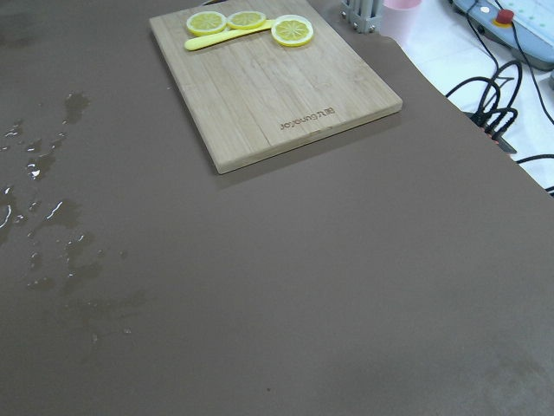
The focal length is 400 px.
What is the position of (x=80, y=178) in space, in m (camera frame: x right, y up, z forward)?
(-0.223, 0.032, 0.453)

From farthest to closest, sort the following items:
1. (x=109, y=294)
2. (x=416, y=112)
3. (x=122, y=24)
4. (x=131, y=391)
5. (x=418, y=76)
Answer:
(x=122, y=24)
(x=418, y=76)
(x=416, y=112)
(x=109, y=294)
(x=131, y=391)

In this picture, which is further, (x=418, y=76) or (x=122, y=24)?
(x=122, y=24)

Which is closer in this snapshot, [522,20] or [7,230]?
[7,230]

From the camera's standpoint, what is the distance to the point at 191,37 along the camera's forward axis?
57.5 cm

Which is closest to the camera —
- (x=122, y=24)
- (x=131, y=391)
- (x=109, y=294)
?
(x=131, y=391)

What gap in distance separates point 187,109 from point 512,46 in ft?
1.91

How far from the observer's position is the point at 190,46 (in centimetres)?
55.4

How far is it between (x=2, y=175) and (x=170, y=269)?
0.25 m

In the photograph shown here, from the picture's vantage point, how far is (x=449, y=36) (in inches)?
30.11

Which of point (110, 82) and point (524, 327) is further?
point (110, 82)

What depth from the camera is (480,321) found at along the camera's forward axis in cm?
34.5

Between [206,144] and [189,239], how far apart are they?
0.391 feet

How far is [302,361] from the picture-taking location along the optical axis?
33.1 centimetres

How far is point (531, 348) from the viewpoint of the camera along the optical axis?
1.086ft

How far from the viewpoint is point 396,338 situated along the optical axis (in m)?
0.34

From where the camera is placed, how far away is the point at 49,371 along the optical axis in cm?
33.2

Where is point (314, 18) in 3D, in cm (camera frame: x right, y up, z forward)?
(5.5, 28.0, 59.6)

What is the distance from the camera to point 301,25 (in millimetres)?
569

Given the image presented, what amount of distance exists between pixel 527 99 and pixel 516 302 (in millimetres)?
425

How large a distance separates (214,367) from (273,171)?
215mm

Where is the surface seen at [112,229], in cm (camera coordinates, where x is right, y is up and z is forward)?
(-17.0, -2.3, 41.2)

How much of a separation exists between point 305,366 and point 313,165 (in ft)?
0.71
